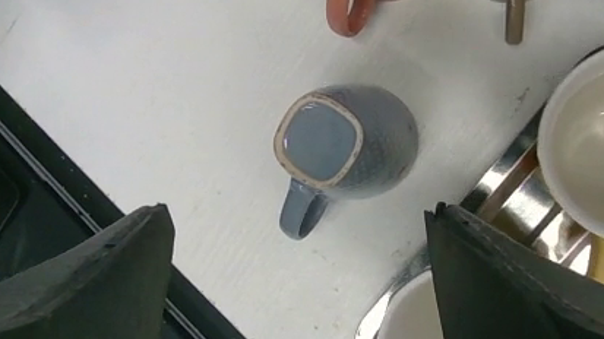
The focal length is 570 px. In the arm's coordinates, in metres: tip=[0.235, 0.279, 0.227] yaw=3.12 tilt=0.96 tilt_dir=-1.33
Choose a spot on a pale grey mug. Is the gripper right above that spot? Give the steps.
Pale grey mug: at (347, 142)
Going straight down, the gripper lands at: (423, 191)
Offset right in the image ≈ -0.023 m
Offset up in the image ≈ 0.026 m
Image right, in the arm's axes = (cos(yaw), sin(yaw)) = (cos(3.12), sin(3.12)) = (-1.000, 0.022)
Image up, in the arm's axes = (-sin(yaw), cos(yaw)) = (-0.022, -1.000)
Move = offset right × image right + offset up × image up = -0.023 × (-1.000, 0.022) + 0.026 × (-0.022, -1.000) = (0.022, -0.027) m
New position = tip + move = (0.235, 0.279) + (0.022, -0.027) = (0.257, 0.252) m
Distance to move = √(0.022² + (-0.027)²) = 0.035 m
Lined up (within 0.02 m)? 0.035 ≥ 0.02, so no
